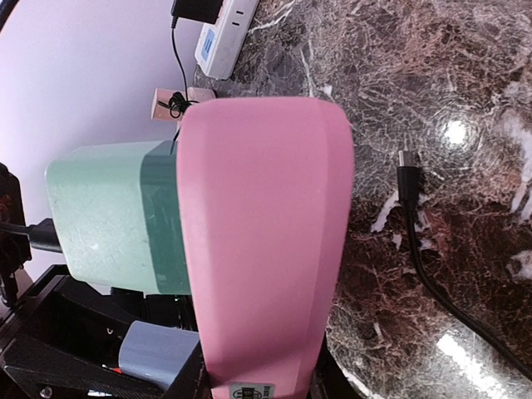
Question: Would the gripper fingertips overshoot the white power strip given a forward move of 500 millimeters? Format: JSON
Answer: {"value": true}

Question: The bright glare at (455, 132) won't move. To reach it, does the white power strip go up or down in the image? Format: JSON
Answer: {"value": "down"}

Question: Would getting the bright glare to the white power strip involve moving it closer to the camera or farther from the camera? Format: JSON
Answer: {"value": "farther"}

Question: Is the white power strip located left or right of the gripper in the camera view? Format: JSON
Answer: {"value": "left"}

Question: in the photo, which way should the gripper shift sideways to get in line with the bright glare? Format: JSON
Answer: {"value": "right"}

